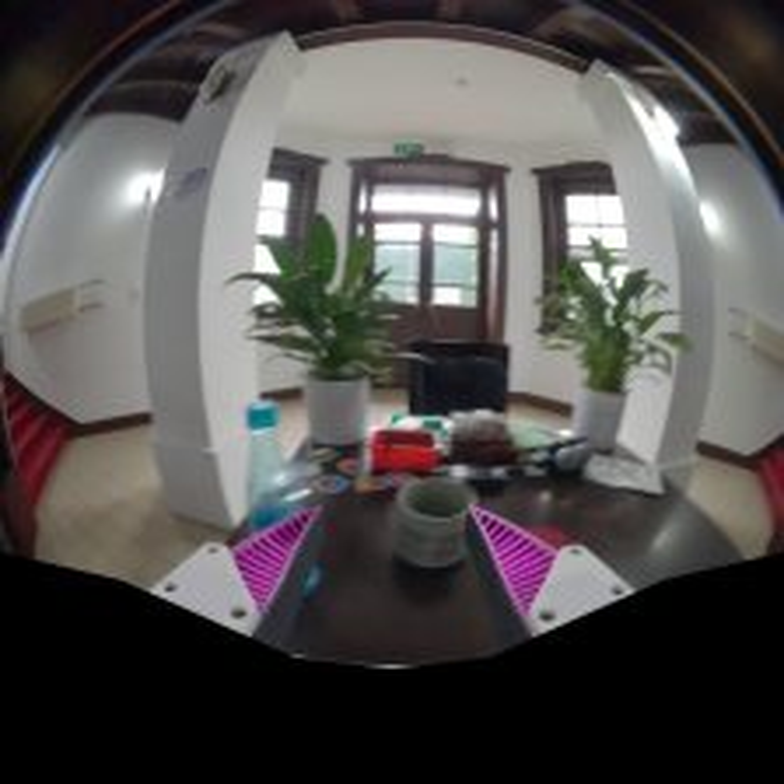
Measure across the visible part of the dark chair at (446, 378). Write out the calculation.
Real size ~ 41.9 cm
Edge pixels: (407, 378), (505, 378)
Size in the image = 505 - 407 = 98 px
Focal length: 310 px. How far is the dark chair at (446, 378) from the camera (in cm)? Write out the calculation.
Depth = focal length * real size / size in the image = 310 * 41.9 / 98 = 132.5 cm
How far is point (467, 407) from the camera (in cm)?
125.7
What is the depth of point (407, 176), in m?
3.167
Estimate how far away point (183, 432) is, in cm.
118.7
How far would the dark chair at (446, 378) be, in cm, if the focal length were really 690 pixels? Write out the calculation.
Depth = focal length * real size / size in the image = 690 * 41.9 / 98 = 295.0 cm
